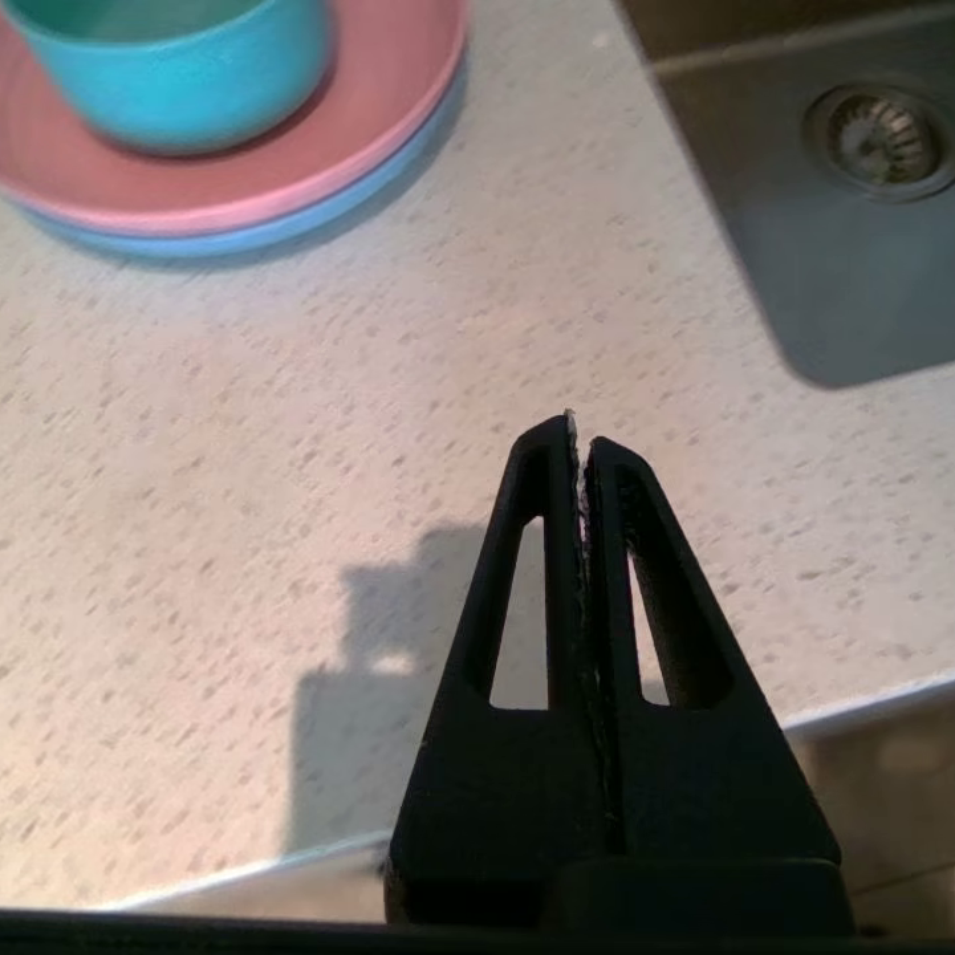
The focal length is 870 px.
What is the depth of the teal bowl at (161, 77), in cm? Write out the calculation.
Physical size ≈ 9.2 cm
Edge pixels: (51, 77), (321, 77)
Size in the image = 321 - 51 = 270 px
Distance = focal length · physical size / size in the image = 870 · 9.2 / 270 = 29.6 cm
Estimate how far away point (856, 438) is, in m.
0.29
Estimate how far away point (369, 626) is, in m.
0.27
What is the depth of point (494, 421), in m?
0.29
